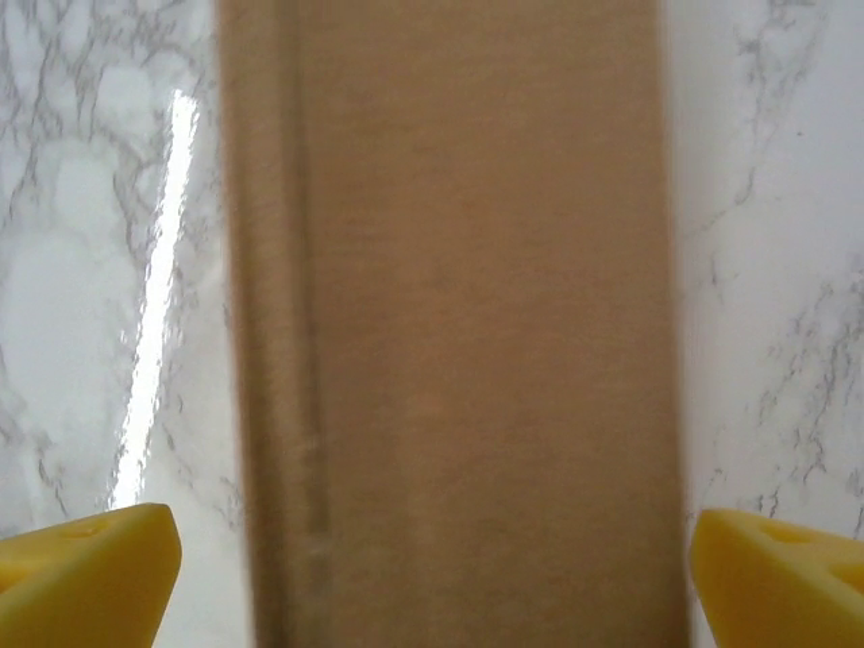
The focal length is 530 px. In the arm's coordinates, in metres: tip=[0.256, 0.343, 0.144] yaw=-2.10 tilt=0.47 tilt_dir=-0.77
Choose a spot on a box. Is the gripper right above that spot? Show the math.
Box: at (459, 324)
Spot straight below the gripper: (401, 430)
Gap right in the picture ≈ 0.022 m
Gap up in the picture ≈ 0.041 m
Picture right, in the arm's axes = (cos(yaw), sin(yaw)) = (cos(-2.10), sin(-2.10)) = (-0.505, -0.863)
Picture up, in the arm's axes = (-sin(yaw), cos(yaw)) = (0.863, -0.505)
Move = gap right × picture right + gap up × picture up = 0.022 × (-0.505, -0.863) + 0.041 × (0.863, -0.505) = (0.024, -0.040) m
Goal = tip + move = (0.256, 0.343) + (0.024, -0.040) = (0.280, 0.303) m
Length of the move = √(0.024² + (-0.040)²) = 0.047 m
Lined up (within 0.02 m)? 0.047 ≥ 0.02, so no
